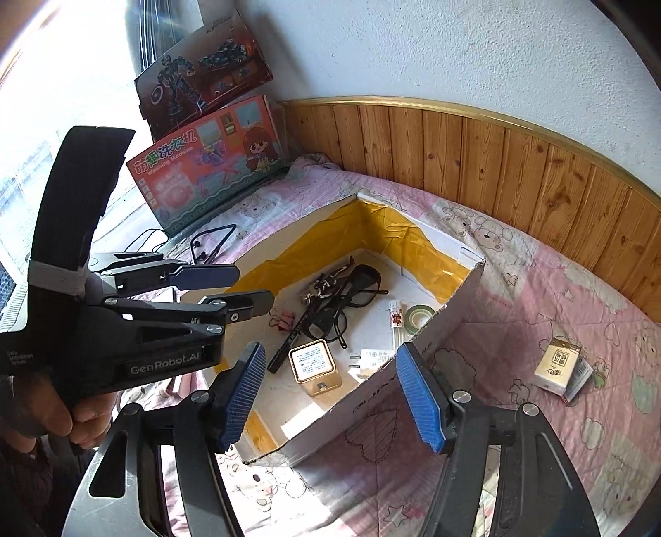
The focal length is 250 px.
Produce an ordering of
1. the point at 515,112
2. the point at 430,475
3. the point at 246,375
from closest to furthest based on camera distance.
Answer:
the point at 246,375 < the point at 430,475 < the point at 515,112

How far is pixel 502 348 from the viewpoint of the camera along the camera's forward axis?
0.902 ft

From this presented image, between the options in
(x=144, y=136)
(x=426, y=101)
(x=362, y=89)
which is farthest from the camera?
(x=144, y=136)

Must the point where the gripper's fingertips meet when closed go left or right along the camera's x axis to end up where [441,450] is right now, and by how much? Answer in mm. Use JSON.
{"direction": "right", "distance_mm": 32}

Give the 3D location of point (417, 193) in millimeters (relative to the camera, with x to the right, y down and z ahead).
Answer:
(201, -201, 535)

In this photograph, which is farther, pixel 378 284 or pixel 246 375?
pixel 378 284

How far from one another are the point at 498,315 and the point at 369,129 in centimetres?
50.5

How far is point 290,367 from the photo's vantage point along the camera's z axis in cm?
31.9

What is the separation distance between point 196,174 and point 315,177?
35.8cm

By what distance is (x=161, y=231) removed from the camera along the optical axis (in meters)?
0.66

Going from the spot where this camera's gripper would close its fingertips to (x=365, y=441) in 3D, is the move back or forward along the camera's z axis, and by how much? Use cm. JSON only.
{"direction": "forward", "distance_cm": 10.9}

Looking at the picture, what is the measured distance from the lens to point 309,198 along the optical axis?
61.1 centimetres

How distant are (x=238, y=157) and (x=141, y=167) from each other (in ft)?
1.01

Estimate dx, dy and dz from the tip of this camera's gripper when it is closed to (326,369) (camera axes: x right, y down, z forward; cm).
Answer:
(-0.5, 5.8, 13.1)

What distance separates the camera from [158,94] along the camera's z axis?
1.668 ft

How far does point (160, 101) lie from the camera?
1.716 feet

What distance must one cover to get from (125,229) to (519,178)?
3.975ft

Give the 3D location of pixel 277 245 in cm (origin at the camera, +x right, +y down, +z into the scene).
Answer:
(-7.1, -4.8, 33.9)

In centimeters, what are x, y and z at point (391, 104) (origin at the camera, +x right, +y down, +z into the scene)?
(13.7, -39.0, 45.2)

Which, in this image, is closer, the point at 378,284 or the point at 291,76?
the point at 378,284

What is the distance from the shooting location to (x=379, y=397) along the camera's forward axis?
23.5 cm

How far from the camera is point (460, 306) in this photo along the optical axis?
252 millimetres

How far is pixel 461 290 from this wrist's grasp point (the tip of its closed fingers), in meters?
0.16

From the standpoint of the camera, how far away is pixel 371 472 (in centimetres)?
21.1

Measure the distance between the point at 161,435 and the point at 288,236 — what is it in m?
0.31

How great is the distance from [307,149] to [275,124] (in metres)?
0.14

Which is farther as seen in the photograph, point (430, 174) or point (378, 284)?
point (430, 174)
